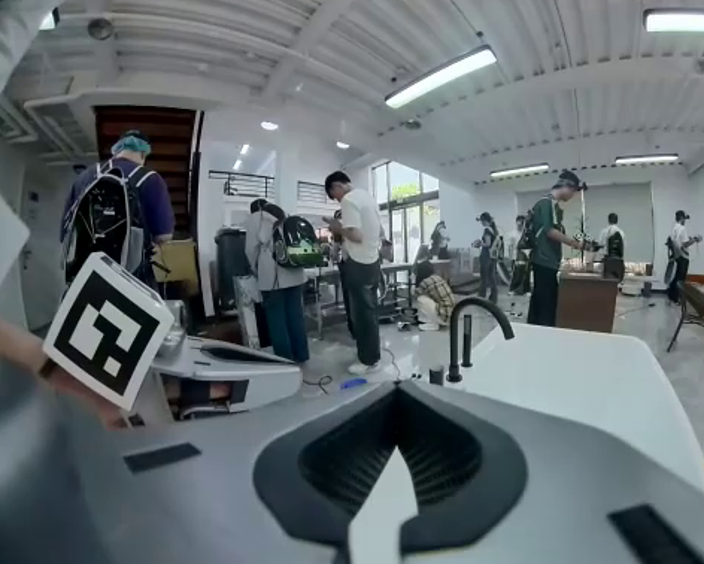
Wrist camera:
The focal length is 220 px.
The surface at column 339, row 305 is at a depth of 3.17 meters.
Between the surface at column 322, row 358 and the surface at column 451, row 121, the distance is 3.71 meters.
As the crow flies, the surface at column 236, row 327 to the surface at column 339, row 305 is 1.35 meters.
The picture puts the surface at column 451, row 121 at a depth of 2.72 meters.
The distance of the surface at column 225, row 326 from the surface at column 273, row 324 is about 0.88 meters.
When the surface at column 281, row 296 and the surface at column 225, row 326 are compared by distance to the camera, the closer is the surface at column 281, row 296.
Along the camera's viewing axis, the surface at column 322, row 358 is 2.17 meters out.
